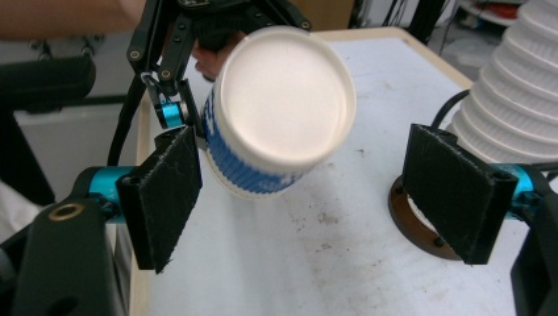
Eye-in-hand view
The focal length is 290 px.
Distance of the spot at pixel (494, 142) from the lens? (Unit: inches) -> 8 inches
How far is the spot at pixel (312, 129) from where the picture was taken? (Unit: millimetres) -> 132 millimetres
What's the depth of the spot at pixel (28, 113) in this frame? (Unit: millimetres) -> 1326 millimetres
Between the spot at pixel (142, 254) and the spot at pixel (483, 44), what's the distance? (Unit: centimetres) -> 281 centimetres
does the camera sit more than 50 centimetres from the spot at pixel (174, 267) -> No
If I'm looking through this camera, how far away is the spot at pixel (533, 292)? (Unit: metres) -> 0.06 metres
